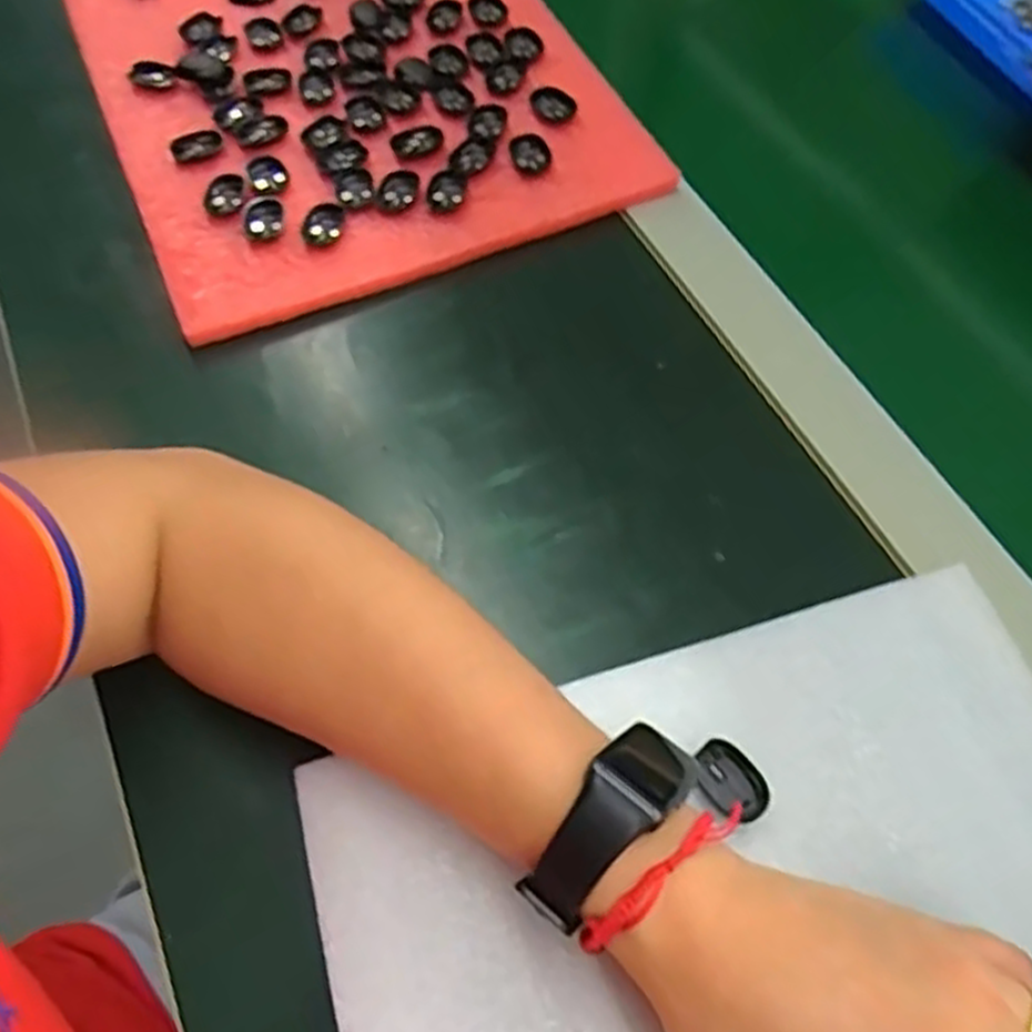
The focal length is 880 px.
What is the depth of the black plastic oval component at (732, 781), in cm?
29.5
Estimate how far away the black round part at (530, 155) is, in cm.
45.7
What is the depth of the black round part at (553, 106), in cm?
47.6
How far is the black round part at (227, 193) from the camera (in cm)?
44.3
